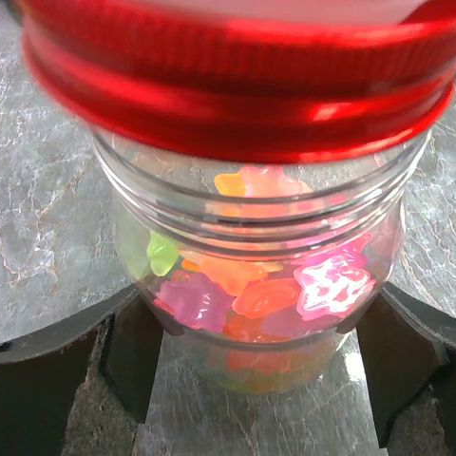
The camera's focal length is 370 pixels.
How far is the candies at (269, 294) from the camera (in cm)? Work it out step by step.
Physical size ~ 1.4 cm
Opposite edges: (234, 309), (296, 284)
Apparent size = sqrt((296 - 234)**2 + (309 - 284)**2) = 67 px
Distance from the camera = focal length * physical size / apparent size = 370 * 1.4 / 67 = 7.7 cm
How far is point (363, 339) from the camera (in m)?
0.131
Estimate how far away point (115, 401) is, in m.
0.092
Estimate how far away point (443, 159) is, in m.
0.225
